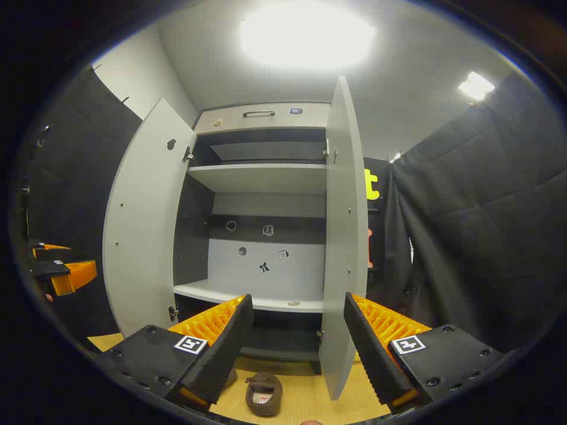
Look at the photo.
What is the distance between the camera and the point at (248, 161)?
Maybe 828 millimetres.

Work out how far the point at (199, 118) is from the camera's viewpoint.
The camera is 618 millimetres from the point at (199, 118).

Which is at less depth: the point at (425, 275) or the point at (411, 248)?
The point at (425, 275), it seems.

